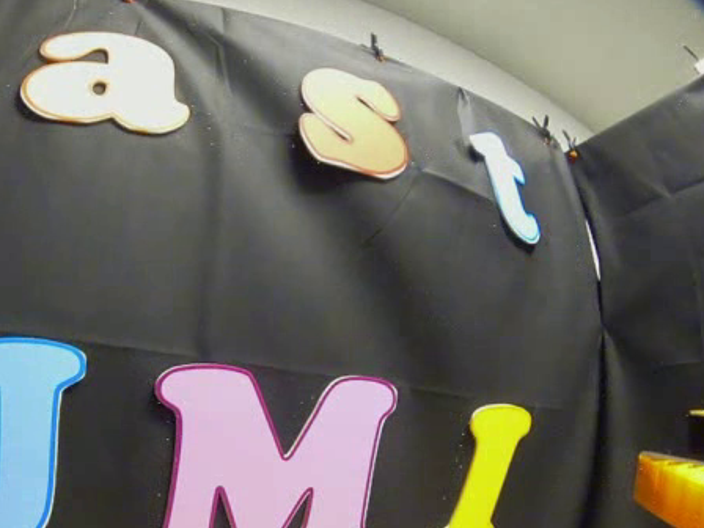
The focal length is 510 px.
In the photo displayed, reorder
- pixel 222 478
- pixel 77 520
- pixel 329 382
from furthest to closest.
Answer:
pixel 329 382 > pixel 222 478 > pixel 77 520

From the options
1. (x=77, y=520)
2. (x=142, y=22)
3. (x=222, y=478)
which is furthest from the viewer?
(x=142, y=22)

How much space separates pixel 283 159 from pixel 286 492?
0.535m

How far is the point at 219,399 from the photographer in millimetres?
557

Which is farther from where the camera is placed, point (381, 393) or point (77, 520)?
point (381, 393)

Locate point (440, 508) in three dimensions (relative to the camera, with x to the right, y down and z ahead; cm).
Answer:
(18.2, 41.1, 72.3)

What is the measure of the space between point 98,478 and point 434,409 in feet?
1.665

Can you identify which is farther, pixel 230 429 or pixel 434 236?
pixel 434 236

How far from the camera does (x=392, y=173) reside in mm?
852

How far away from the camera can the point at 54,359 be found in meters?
0.454

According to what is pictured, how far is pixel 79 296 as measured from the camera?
501 mm

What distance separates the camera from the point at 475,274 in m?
0.877

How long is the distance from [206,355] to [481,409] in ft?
1.597

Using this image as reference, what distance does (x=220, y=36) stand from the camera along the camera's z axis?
791 millimetres

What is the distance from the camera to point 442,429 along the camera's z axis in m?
0.747

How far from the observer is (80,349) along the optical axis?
18.87 inches

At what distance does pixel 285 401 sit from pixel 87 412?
252mm

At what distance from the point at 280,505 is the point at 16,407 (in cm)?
36.7

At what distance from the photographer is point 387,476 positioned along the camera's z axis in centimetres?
68.0

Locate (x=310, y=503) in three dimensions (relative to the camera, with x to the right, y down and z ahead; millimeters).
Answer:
(-33, 354, 602)

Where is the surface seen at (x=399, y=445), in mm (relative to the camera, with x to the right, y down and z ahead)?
(87, 287, 702)

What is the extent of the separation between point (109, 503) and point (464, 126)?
3.463 ft

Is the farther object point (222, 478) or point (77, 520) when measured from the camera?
point (222, 478)
